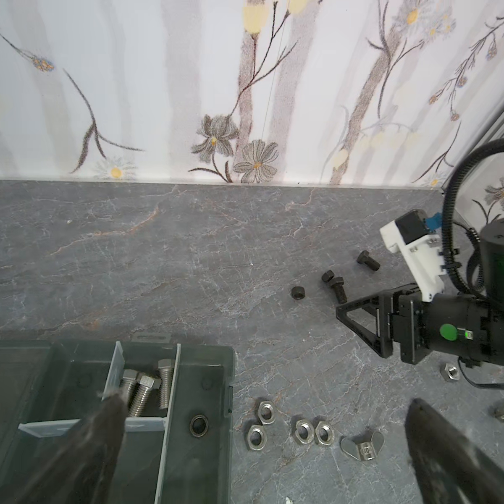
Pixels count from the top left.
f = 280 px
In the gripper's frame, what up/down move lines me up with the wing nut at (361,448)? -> down 273 millimetres
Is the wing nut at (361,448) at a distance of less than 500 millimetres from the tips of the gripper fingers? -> yes
